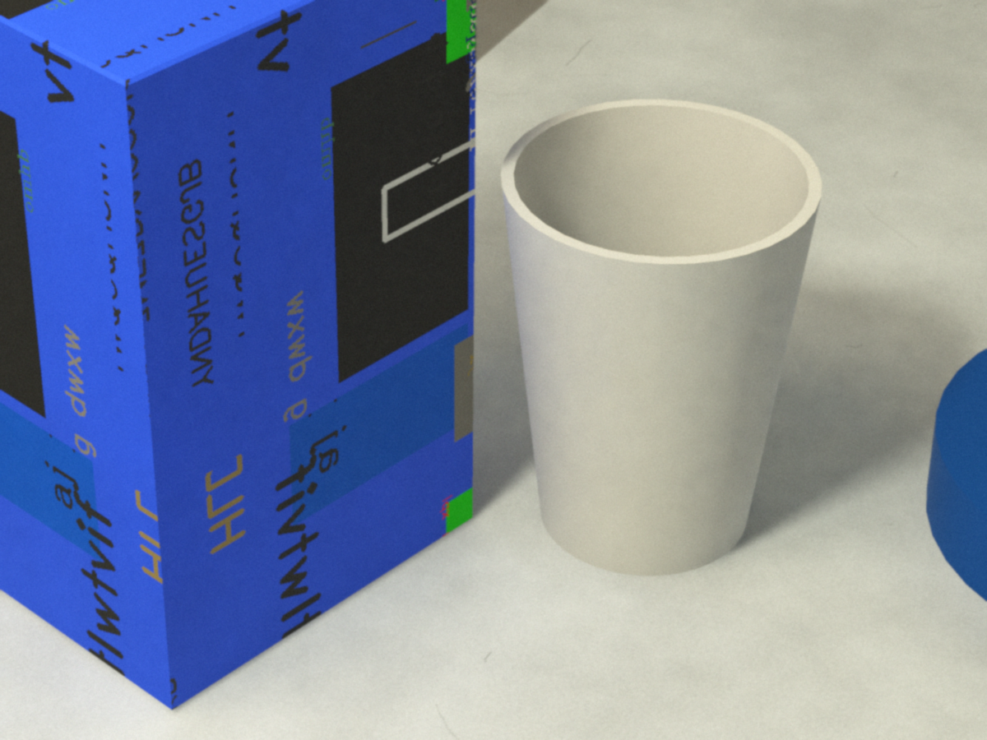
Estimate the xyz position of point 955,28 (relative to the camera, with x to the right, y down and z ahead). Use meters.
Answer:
(0.154, -0.114, 0.920)

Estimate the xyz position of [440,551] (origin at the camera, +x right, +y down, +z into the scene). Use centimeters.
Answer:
(-1.3, 4.5, 68.7)

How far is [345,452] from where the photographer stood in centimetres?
64.6

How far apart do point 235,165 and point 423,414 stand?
4.26 inches

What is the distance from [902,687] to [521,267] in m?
0.133

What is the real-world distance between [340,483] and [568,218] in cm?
8.9

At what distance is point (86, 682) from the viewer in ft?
2.118

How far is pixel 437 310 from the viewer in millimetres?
651

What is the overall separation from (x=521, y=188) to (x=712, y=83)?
243 mm

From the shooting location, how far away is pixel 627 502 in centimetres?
66.4

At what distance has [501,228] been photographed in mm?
813

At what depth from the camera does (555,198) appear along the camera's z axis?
0.674m

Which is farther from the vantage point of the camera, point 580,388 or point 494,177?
point 494,177

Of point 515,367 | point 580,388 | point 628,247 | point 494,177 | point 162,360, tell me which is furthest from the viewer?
point 494,177

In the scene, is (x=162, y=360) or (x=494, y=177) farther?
(x=494, y=177)

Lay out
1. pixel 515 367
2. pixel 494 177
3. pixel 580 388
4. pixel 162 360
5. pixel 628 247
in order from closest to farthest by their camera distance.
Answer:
pixel 162 360, pixel 580 388, pixel 628 247, pixel 515 367, pixel 494 177

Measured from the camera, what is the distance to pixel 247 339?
60.3cm

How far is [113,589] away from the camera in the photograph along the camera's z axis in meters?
0.632

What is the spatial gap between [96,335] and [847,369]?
24.5 cm

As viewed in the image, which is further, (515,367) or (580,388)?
(515,367)

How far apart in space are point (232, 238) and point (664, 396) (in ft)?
0.379

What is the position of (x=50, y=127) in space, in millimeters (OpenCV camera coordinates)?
(-91, -50, 568)

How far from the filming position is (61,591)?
0.650 meters
